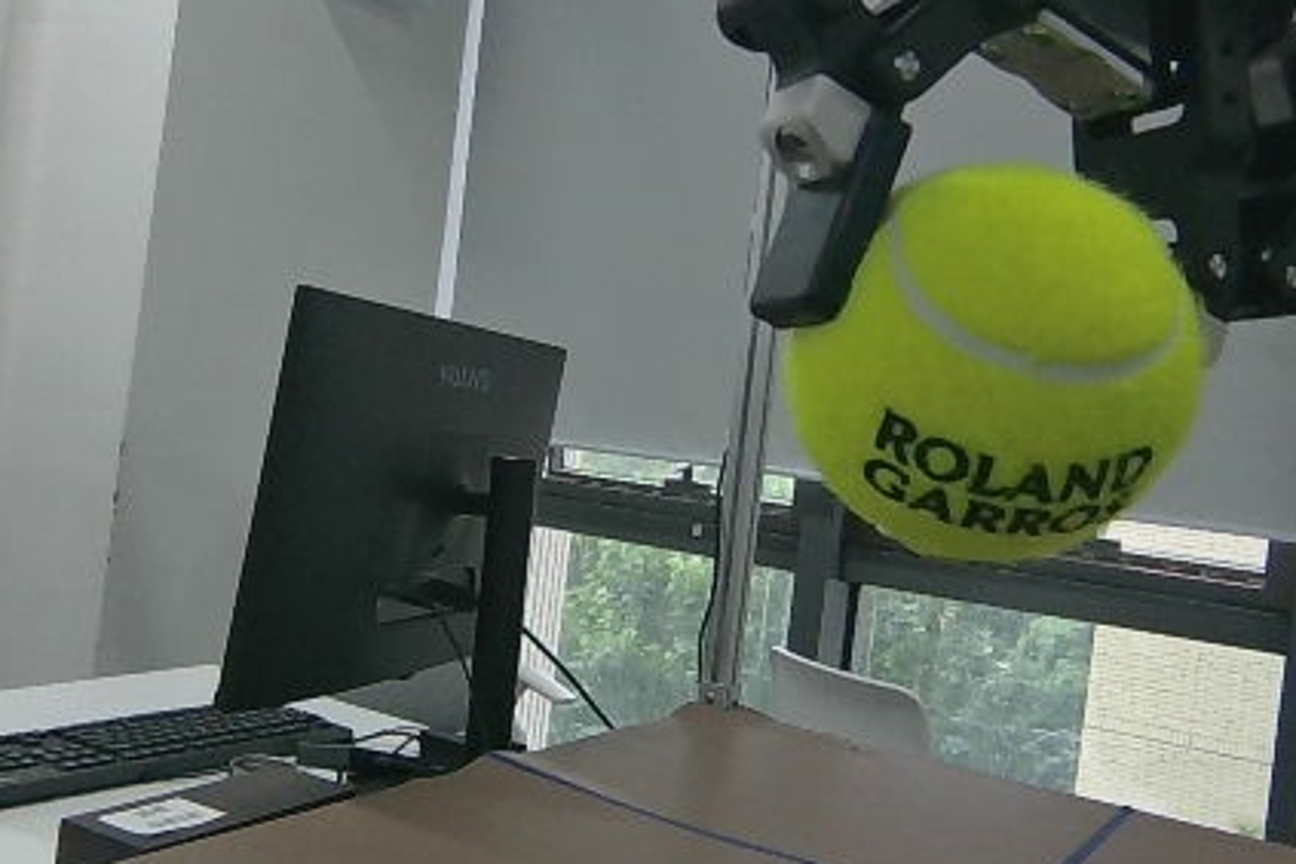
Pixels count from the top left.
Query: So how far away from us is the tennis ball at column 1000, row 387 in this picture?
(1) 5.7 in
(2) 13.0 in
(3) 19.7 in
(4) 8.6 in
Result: (4) 8.6 in
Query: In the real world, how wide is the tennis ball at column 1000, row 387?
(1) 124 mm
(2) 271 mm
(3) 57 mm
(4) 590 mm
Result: (3) 57 mm
